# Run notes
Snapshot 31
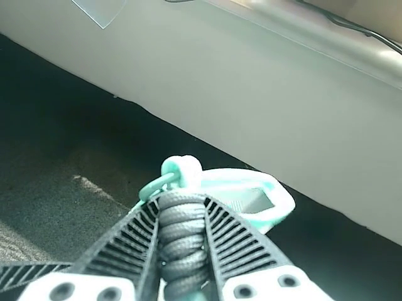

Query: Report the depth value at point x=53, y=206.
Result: ~398 millimeters.
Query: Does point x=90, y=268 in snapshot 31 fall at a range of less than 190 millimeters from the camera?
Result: Yes.
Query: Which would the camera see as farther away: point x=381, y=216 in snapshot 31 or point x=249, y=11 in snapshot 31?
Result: Point x=381, y=216 in snapshot 31.
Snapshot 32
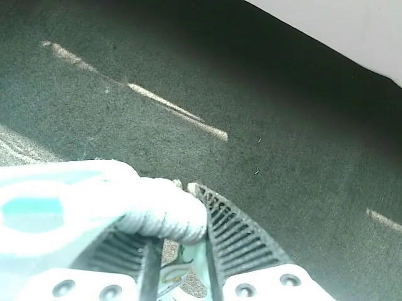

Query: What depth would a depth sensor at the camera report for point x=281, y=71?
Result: ~352 millimeters.
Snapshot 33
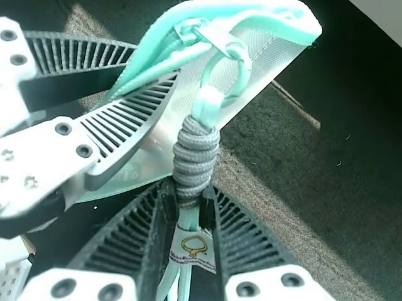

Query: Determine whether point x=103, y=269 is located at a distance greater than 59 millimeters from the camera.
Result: Yes.
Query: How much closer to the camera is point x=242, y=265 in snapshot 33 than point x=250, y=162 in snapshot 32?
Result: 237 millimeters.
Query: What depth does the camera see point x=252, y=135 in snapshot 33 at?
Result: ~355 millimeters.
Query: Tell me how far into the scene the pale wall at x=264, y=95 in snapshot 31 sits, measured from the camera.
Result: ~405 millimeters.
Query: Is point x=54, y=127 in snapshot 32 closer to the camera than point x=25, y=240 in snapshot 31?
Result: Yes.
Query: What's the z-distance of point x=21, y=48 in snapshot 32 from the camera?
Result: ~318 millimeters.
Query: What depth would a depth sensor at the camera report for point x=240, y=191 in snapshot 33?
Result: ~337 millimeters.
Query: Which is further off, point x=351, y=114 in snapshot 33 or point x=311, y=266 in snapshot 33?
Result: Point x=351, y=114 in snapshot 33.
